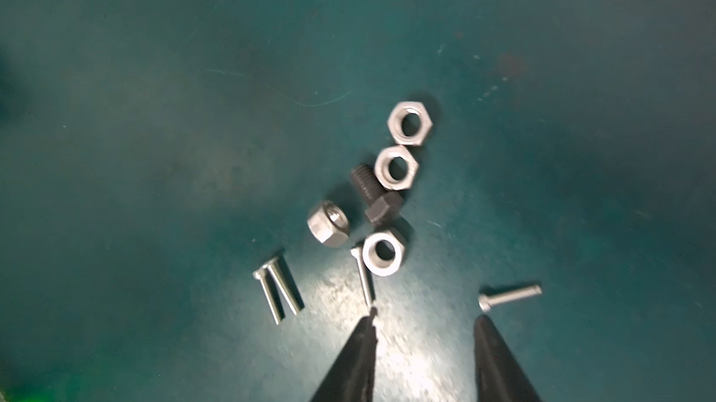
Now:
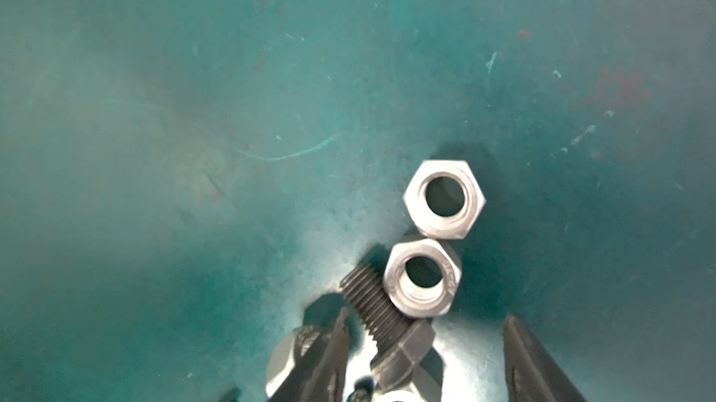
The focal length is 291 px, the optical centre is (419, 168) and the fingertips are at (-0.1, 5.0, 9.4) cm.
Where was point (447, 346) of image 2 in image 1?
[412, 218]
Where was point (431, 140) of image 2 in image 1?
[404, 94]
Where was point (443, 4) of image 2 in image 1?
[413, 17]
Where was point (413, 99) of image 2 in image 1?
[395, 71]
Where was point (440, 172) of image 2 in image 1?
[407, 108]
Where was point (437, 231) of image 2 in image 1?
[405, 141]
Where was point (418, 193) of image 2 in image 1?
[395, 121]
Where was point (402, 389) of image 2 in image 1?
[385, 232]
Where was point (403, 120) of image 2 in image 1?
[389, 83]
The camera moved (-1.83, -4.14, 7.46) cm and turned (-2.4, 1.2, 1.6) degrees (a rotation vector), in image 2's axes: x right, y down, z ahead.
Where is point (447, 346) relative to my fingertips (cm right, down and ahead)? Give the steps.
Same point in image 1: (412, 218)
Lens distortion: small
With the camera's turn undone = (412, 218) rotated by (2.4, -1.2, -1.6) degrees = (407, 206)
Shift in y = 206 - 346 = -140 px
Pixels from centre = 206 - 168 = 38 px
Depth = (focal length × move down - pixels from centre × move ahead) / shift = (291 × (-4.14) - 38 × 7.46) / (-140) = (-1204.74 - 283.48) / (-140) = -1488.22 / (-140) = 10.6 cm
Right of the camera ≈ 1.0 cm
Down from the camera ≈ 6.1 cm
From the fingertips = (right, down, depth) - fingertips = (1.0, 6.1, 10.6) - (-0.1, 5.0, 9.4) = (1.1, 1.1, 1.2) cm
Would closing now pinch that exact spot? maybe
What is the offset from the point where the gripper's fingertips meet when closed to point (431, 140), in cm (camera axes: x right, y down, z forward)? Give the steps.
Same point in image 1: (404, 94)
Lens distortion: small, but non-square pixels can throw off triangulation
Depth by eye ≈ 10.6 cm
Right of the camera = (x - centre x) × depth / focal length = (431 - 419) × 10.6 / 291 = 0.4 cm
Down from the camera = (y - centre y) × depth / focal length = (140 - 168) × 10.6 / 291 = -1.0 cm
From the fingertips = (right, down, depth) - fingertips = (0.4, -1.0, 10.6) - (-0.1, 5.0, 9.4) = (0.5, -6.0, 1.2) cm
Would closing now pinch that exact spot? no
